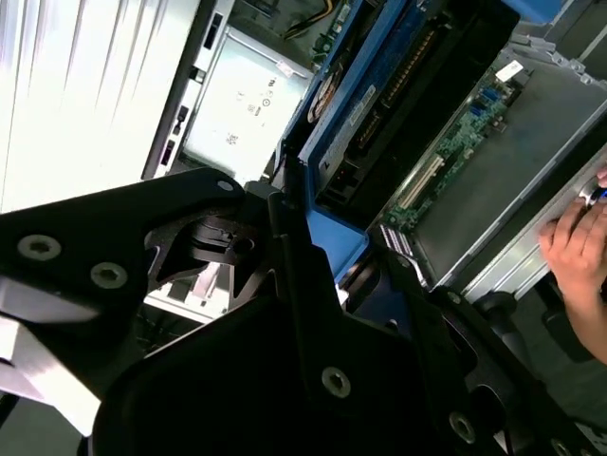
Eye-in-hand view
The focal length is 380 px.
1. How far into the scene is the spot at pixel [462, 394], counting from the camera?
7.8 cm
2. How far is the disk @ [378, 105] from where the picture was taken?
11.9 cm
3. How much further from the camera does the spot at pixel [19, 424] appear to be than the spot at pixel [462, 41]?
106.7 cm
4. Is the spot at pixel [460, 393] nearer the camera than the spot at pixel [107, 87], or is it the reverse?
the spot at pixel [460, 393]
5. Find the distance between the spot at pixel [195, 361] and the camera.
6.4 cm
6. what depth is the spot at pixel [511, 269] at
63.0 cm
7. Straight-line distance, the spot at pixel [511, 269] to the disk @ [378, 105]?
61.8 cm
